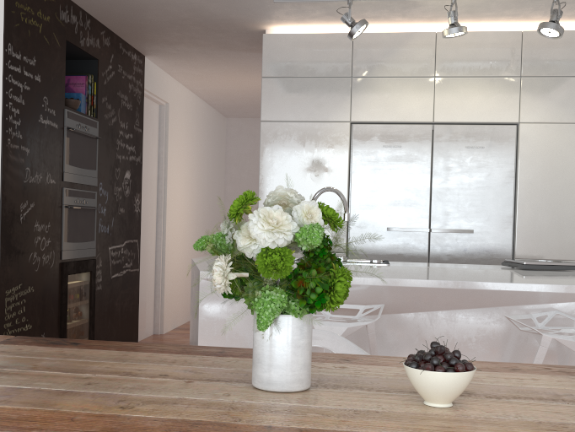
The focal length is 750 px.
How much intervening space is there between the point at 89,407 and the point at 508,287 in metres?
2.28

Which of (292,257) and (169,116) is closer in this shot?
(292,257)

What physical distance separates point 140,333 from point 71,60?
8.56ft

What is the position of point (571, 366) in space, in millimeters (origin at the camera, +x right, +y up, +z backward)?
(763, -406, -2035)

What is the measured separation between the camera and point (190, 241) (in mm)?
8183

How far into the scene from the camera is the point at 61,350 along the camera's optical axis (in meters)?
2.00

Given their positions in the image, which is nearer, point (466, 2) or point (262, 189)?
point (466, 2)

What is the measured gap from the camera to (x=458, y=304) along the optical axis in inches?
131

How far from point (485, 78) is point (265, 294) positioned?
4009mm

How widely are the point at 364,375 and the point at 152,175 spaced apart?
17.9 feet

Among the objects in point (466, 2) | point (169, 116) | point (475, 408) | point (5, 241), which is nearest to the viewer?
point (475, 408)

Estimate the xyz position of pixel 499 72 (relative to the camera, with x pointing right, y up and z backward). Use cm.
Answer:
(143, 96, -515)

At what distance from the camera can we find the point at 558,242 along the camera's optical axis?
16.7ft

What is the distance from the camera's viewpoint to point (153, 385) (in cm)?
162

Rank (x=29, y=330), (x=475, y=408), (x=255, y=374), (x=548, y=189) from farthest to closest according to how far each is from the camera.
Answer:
(x=548, y=189), (x=29, y=330), (x=255, y=374), (x=475, y=408)

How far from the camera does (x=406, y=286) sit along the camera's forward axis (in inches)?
130

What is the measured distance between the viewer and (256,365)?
161cm

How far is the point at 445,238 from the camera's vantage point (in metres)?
5.18

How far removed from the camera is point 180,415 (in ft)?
4.50

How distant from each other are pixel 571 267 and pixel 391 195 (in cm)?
167

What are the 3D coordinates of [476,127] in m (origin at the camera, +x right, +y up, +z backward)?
(1.29, 0.60, -5.17)

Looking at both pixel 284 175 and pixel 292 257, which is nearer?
pixel 292 257

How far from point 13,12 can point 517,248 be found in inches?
137
